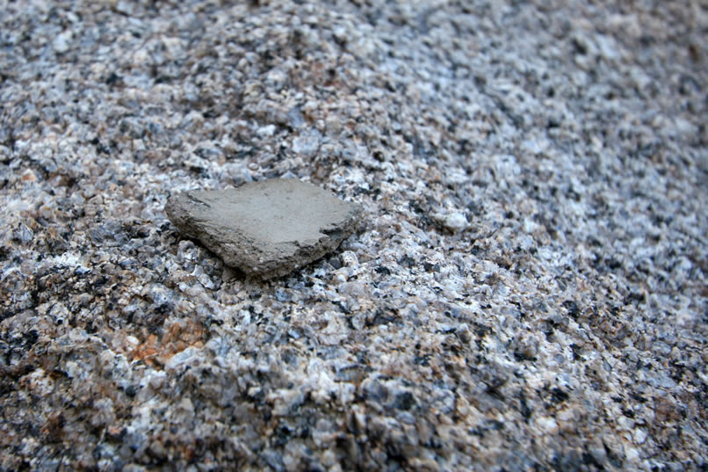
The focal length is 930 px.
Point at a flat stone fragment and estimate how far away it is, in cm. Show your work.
Location: (265, 224)
Edges: (167, 215), (355, 228)
Size in the image = √((355 − 167)² + (228 − 215)²) = 188 px
Physical size ≈ 5.3 cm
Distance from the camera = focal length × physical size / size in the image = 930 × 5.3 / 188 = 26.2 cm
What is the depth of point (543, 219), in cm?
30.2
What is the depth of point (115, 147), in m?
0.290
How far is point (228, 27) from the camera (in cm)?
32.4
